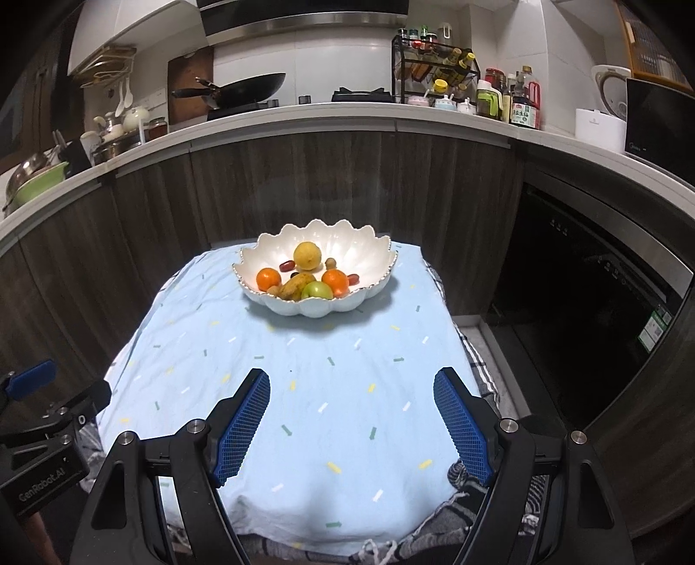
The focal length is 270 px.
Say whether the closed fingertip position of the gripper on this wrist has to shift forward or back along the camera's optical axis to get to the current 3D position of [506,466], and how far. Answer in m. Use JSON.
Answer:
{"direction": "back", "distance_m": 0.076}

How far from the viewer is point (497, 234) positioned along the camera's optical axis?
785mm

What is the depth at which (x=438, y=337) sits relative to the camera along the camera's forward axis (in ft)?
1.206

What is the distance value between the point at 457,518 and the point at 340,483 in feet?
0.379

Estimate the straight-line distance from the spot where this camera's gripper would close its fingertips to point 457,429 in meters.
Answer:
0.059

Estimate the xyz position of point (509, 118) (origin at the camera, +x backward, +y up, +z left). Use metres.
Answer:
(-0.687, 0.661, -0.578)

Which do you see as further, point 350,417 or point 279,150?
point 279,150

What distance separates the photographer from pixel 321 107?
1.773ft

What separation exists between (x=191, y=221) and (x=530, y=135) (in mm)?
1038

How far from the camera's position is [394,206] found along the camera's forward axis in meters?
0.734

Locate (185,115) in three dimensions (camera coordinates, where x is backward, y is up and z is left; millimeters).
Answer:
(-882, 891, 806)

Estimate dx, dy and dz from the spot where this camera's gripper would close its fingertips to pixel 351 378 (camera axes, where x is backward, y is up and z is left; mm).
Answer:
(-194, -62, 2)

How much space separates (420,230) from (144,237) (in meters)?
0.953

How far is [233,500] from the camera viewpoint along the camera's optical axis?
18.7cm

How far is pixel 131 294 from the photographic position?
0.777 metres

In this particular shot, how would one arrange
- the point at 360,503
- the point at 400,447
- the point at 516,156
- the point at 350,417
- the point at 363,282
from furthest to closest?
the point at 516,156 > the point at 363,282 > the point at 350,417 > the point at 400,447 > the point at 360,503

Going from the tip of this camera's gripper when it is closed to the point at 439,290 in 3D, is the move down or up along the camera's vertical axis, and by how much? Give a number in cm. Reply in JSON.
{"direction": "up", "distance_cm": 5.1}

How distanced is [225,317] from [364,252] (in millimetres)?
289

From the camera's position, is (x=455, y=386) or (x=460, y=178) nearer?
(x=455, y=386)

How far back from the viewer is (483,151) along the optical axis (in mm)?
622

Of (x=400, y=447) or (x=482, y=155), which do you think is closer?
(x=400, y=447)

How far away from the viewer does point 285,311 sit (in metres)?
0.376

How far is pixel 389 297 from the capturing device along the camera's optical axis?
452 millimetres

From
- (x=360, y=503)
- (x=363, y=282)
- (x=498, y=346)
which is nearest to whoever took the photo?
(x=360, y=503)

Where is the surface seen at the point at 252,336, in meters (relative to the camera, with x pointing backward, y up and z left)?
(-0.385, -0.057, 0.151)

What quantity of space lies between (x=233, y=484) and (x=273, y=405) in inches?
4.33

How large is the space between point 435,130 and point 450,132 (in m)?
0.043
